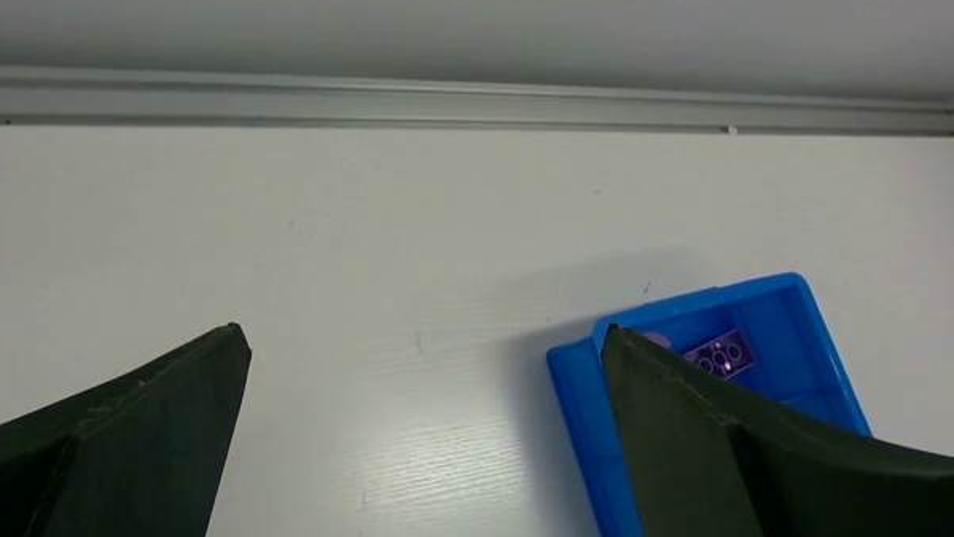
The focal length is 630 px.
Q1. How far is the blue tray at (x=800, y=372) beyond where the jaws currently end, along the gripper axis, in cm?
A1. Around 16.1 cm to go.

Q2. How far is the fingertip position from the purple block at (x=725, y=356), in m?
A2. Around 0.427 m to the purple block at (x=725, y=356).

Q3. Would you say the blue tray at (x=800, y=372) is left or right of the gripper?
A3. That's right.

